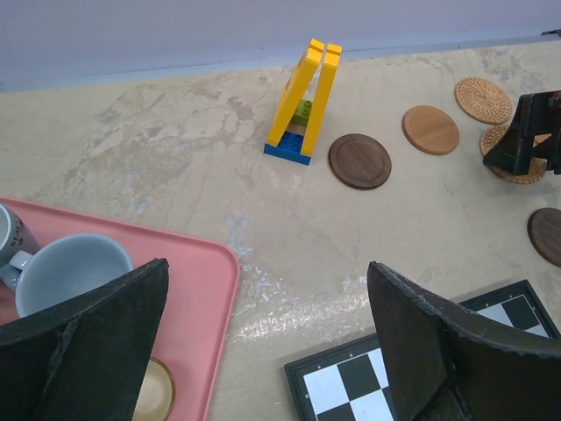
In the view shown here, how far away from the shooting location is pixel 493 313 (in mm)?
391

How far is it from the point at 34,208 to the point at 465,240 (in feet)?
1.743

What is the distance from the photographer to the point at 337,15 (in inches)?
20.91

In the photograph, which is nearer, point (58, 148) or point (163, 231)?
point (163, 231)

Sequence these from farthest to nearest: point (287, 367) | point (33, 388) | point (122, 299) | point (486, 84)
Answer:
point (486, 84) → point (287, 367) → point (122, 299) → point (33, 388)

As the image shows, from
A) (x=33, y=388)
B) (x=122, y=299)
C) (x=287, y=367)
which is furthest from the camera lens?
(x=287, y=367)

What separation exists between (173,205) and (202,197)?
3.6cm

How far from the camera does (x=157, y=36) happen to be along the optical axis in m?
0.482

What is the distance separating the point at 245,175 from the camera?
1.467 ft

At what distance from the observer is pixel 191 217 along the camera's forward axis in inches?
16.20

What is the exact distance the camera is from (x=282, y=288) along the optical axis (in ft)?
1.281

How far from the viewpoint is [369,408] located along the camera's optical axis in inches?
13.04

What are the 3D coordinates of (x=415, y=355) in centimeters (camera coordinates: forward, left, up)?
(9.6, -3.6, -4.0)

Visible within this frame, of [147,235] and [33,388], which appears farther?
[147,235]

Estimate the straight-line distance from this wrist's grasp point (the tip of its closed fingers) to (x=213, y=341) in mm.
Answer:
243

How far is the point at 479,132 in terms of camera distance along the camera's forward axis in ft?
1.771

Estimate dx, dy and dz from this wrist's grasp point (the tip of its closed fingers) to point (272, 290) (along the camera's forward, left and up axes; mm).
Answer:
(240, 8, -63)

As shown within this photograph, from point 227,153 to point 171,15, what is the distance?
0.204 m

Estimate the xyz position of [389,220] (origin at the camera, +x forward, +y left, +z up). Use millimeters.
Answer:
(448, -136, -9)

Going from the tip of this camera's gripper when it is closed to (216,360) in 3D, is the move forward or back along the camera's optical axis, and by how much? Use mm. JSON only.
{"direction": "forward", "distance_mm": 196}

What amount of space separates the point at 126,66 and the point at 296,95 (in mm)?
285

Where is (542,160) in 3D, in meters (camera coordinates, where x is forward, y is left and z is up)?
(0.527, -0.399, 0.083)

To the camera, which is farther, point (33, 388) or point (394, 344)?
point (394, 344)

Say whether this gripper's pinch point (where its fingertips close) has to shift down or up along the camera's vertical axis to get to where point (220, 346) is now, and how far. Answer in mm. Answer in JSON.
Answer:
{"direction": "down", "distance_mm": 111}

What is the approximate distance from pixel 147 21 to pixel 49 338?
499 mm

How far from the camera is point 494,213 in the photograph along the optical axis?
0.476m

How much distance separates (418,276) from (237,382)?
244mm
